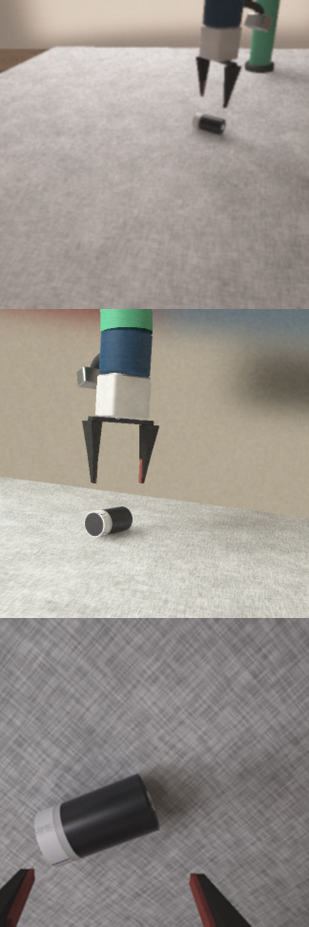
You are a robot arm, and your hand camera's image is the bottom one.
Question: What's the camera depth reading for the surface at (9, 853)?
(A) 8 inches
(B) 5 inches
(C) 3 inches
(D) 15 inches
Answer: A

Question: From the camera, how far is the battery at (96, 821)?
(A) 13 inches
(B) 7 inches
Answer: B

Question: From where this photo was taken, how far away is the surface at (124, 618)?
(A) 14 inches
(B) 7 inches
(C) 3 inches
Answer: B

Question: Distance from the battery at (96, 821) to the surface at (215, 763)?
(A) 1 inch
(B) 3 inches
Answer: B

